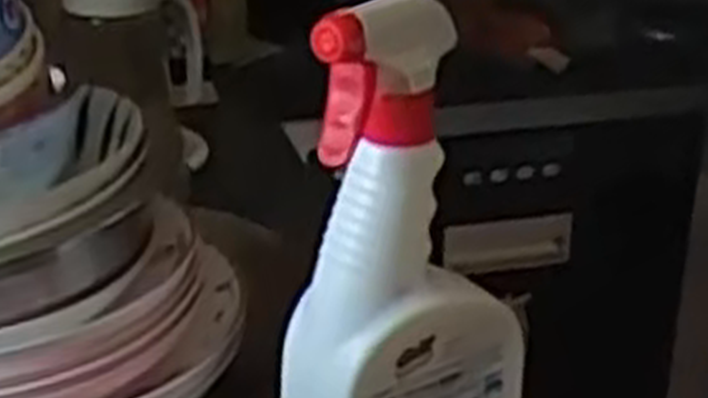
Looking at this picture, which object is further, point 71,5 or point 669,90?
point 669,90

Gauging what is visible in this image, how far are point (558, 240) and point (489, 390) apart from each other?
0.872 m

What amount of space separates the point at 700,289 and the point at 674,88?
230 millimetres

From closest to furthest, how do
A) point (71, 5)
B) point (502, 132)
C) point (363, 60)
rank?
point (363, 60) < point (71, 5) < point (502, 132)

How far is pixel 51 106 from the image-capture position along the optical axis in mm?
614

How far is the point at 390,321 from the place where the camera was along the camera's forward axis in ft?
1.863

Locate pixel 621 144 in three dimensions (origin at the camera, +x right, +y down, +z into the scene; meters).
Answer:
(0.302, -0.061, 1.483)

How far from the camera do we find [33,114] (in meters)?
0.601

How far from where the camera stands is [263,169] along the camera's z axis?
4.219ft

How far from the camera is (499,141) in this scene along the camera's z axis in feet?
4.601

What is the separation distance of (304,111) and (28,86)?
0.755 meters

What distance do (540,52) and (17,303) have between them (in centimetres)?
89.7

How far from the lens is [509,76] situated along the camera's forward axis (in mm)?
1375

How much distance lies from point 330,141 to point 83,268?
0.138 meters

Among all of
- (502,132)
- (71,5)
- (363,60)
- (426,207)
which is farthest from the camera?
(502,132)

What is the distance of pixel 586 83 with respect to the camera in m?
1.429

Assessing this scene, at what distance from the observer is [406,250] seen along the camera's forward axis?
0.573 metres

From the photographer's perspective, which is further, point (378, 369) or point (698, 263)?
point (698, 263)

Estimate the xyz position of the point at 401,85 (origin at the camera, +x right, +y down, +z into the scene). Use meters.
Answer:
(0.020, -0.047, 0.550)

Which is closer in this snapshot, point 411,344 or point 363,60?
point 363,60

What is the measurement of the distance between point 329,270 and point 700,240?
3.234 ft

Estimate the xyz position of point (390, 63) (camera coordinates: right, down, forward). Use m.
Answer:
(0.015, -0.055, 0.539)

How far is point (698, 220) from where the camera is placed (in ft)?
4.858
